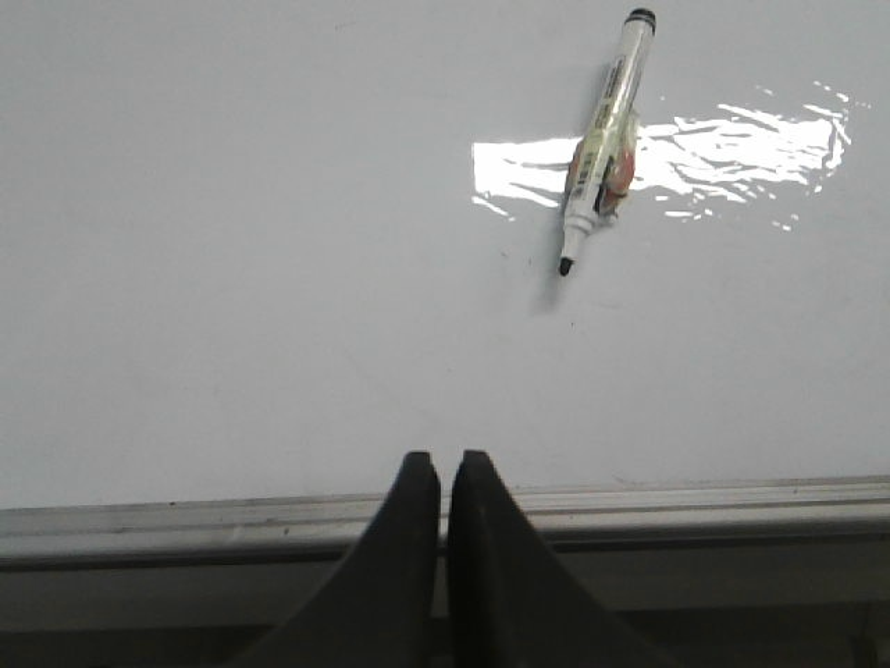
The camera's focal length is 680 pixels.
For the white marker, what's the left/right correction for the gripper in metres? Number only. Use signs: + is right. +0.072
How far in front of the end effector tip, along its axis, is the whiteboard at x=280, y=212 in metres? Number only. 0.225
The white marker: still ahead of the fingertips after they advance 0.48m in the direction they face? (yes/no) no
